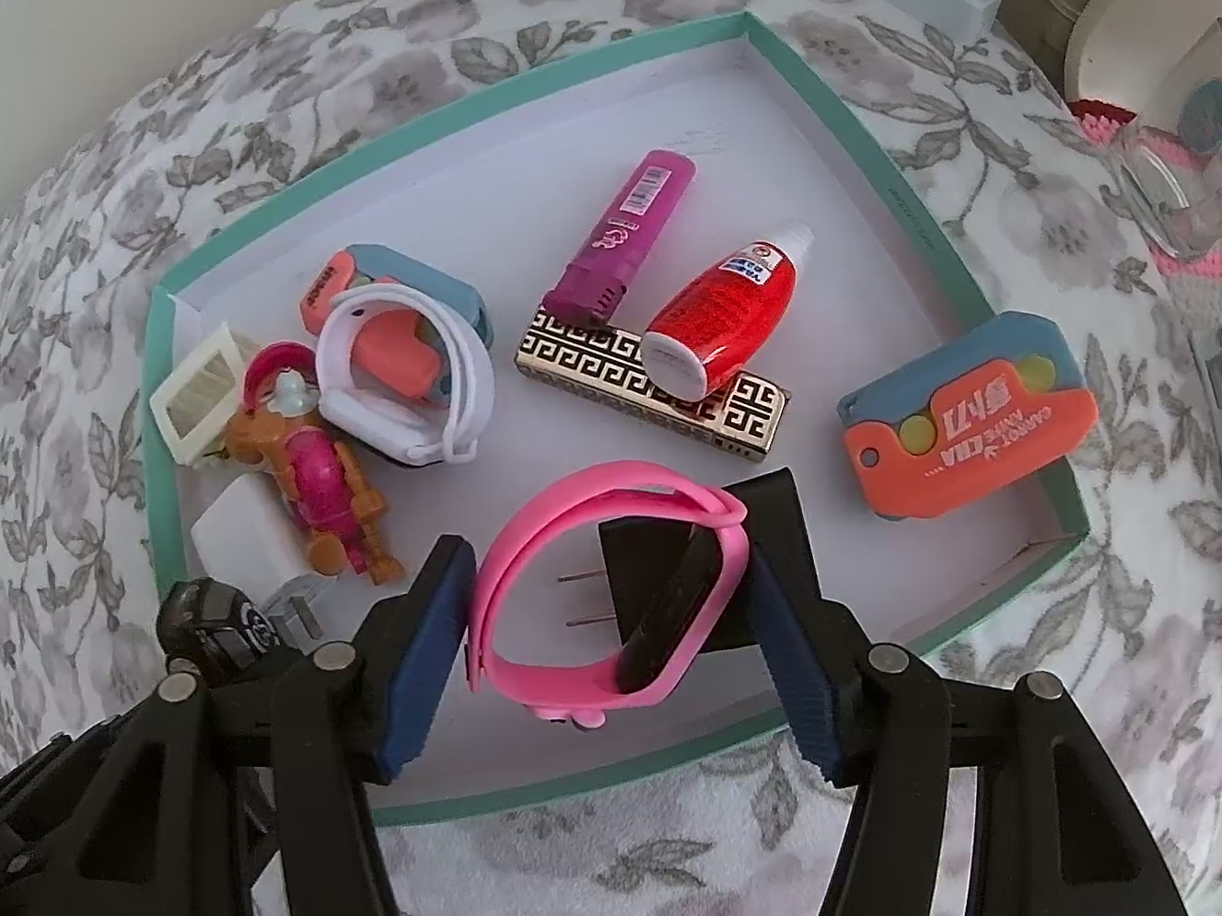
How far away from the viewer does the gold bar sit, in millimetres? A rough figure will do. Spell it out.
One hundred fifty-one millimetres.
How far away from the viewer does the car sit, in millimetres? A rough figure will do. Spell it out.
One hundred twenty millimetres.
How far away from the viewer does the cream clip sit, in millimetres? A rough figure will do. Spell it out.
One hundred seventy-six millimetres.
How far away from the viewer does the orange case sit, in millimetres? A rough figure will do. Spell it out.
One hundred twenty-two millimetres.
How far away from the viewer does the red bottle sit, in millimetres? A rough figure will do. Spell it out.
One hundred forty-two millimetres.
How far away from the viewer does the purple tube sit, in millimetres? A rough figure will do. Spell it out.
One hundred seventy millimetres.
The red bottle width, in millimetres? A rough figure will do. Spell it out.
Twenty-six millimetres.
